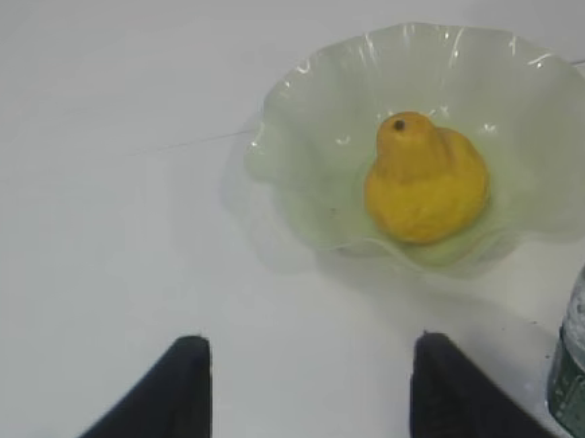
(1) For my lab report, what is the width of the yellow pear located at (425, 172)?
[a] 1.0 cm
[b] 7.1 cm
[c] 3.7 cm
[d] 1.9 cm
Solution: b
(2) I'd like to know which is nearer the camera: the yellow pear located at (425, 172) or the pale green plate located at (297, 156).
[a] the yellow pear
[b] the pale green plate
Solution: a
